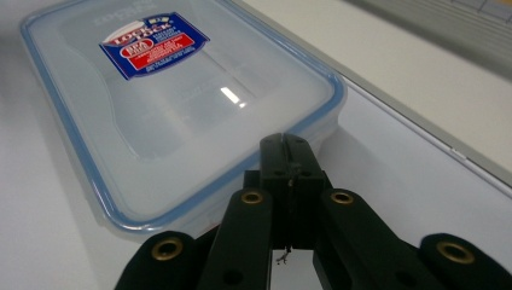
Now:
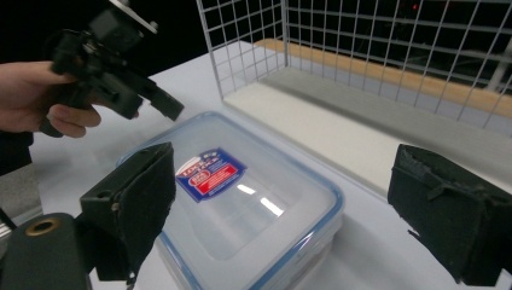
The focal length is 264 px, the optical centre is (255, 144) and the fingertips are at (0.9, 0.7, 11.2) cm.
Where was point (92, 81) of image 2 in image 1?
out of view
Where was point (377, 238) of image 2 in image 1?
[374, 156]
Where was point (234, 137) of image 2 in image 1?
[199, 1]
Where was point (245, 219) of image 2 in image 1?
[193, 107]
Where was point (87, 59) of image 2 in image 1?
out of view
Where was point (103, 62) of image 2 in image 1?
out of view
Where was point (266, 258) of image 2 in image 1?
[214, 162]
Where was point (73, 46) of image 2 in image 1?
out of view
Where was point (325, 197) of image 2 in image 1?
[317, 87]
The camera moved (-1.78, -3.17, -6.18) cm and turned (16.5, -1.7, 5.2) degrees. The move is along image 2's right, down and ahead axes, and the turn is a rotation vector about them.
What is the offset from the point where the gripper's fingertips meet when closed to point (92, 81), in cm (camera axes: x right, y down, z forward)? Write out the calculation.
Same point in image 1: out of view, so can't triangulate
Depth: about 23.9 cm
Right of the camera: about -15.0 cm
Down from the camera: about -5.8 cm
Offset = (right, down, depth) - fingertips = (-15.0, -5.8, 23.9) - (0.9, 0.7, 11.2) = (-15.9, -6.5, 12.7) cm
Between the fingers? no
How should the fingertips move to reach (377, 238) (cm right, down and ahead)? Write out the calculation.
Same point in image 1: (374, 156)
Lens distortion: small
With the camera's turn undone = (374, 156) rotated by (-16.5, 1.7, -5.2) degrees = (394, 224)
Parallax in x = 394 - 377 = 17 px
Pixels from centre = 394 - 255 = 139 px
Depth = (focal length * move right - pixels from centre * move ahead) / parallax = (264 * (-1.78) - 139 * (-6.18)) / 17 = (-469.92 - (-859.02)) / 17 = 389.1 / 17 = 22.9 cm
Right of the camera = (x - centre x) * depth / focal length = (377 - 255) * 22.9 / 264 = 10.6 cm
Down from the camera = (y - centre y) * depth / focal length = (238 - 144) * 22.9 / 264 = 8.2 cm
Offset = (right, down, depth) - fingertips = (10.6, 8.2, 22.9) - (0.9, 0.7, 11.2) = (9.7, 7.5, 11.7) cm
Between the fingers? no
